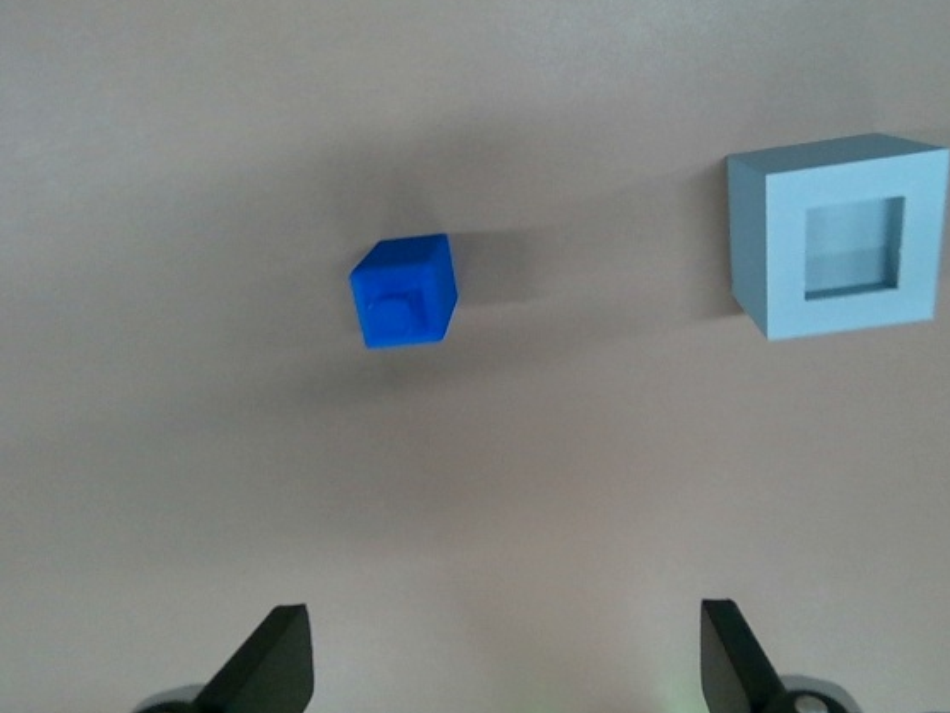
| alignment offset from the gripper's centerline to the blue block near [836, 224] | right: 0.156 m, then up: 0.105 m |
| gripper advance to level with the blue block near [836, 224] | 0.202 m |
